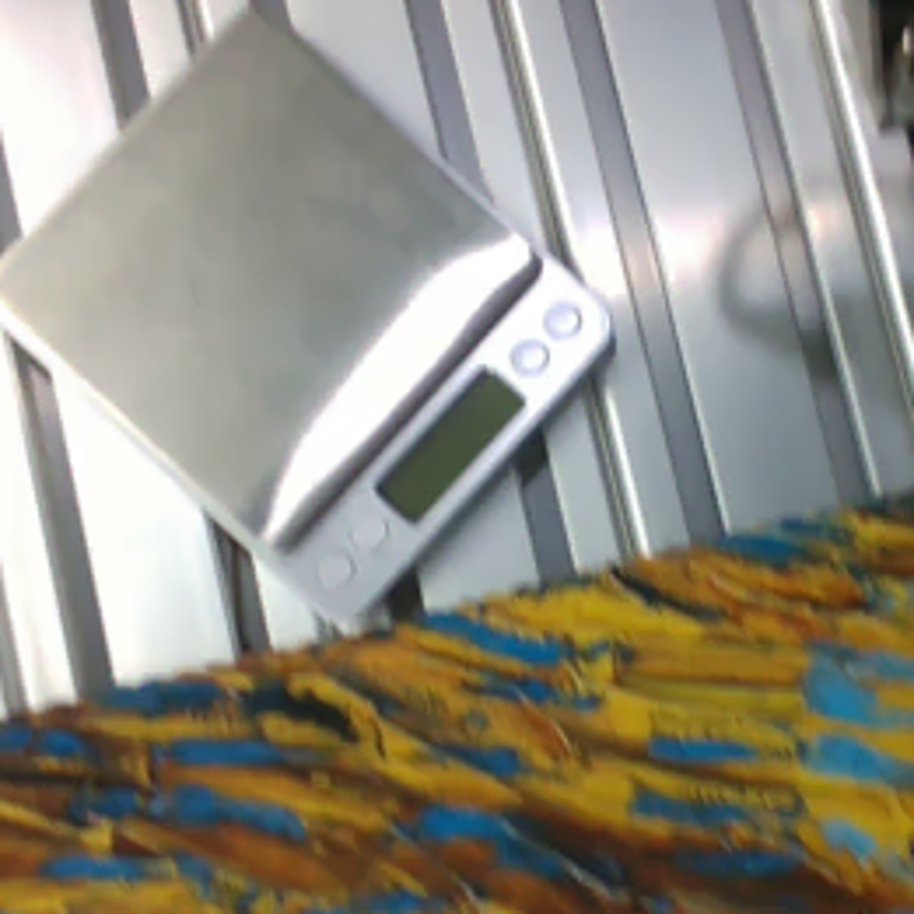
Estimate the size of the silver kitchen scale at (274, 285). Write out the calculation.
Physical size ≈ 12.3 cm
Opposite edges: (117, 144), (486, 483)
Size in the image = sqrt((486 - 117)^2 + (483 - 144)^2) = 501 px
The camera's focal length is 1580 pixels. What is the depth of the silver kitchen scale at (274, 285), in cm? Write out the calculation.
Depth = focal length * physical size / size in the image = 1580 * 12.3 / 501 = 38.8 cm
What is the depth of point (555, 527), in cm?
40.1
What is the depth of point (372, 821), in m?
0.390
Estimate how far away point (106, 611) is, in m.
0.397
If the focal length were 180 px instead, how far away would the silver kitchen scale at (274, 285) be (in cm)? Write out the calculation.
Depth = focal length * physical size / size in the image = 180 * 12.3 / 501 = 4.4 cm
